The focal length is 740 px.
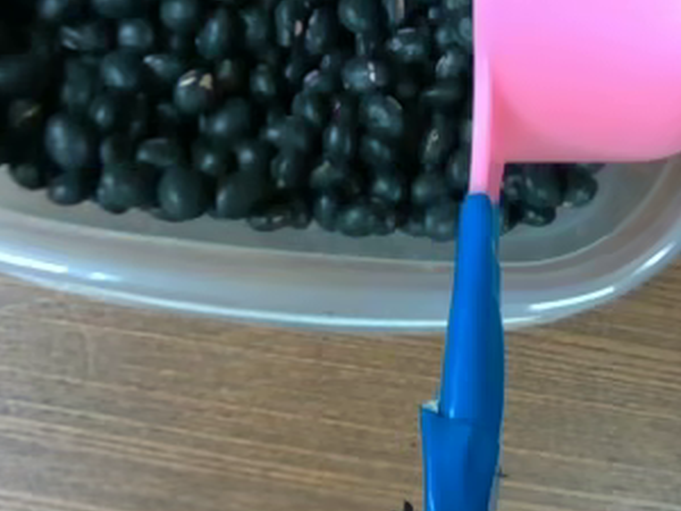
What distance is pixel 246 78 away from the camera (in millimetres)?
163

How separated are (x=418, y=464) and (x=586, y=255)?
98 mm

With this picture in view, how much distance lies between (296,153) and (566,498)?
12.5cm

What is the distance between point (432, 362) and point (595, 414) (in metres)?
0.049

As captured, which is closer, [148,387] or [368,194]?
[368,194]

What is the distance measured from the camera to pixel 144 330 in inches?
8.13

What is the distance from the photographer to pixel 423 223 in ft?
0.522

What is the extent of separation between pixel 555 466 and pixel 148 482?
0.112 meters

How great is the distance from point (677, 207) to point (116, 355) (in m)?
0.149

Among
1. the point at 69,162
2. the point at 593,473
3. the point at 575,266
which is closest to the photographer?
the point at 575,266

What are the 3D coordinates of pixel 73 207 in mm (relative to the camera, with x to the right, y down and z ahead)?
(-50, -9, 152)

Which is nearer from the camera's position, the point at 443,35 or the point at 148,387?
the point at 443,35

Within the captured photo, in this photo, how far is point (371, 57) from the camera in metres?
0.161

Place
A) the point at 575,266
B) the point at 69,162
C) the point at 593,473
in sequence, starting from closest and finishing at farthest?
1. the point at 575,266
2. the point at 69,162
3. the point at 593,473

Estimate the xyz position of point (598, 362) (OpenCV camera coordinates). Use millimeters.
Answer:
(72, 30, 197)

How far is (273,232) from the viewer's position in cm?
15.5

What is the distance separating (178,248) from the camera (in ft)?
0.443

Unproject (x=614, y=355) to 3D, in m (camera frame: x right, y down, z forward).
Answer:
(0.076, 0.028, 0.196)

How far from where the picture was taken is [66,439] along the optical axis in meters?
0.210

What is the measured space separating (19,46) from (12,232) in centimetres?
4.2

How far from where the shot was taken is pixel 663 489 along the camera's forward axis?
19.8 centimetres

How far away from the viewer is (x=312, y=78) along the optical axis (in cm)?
16.3
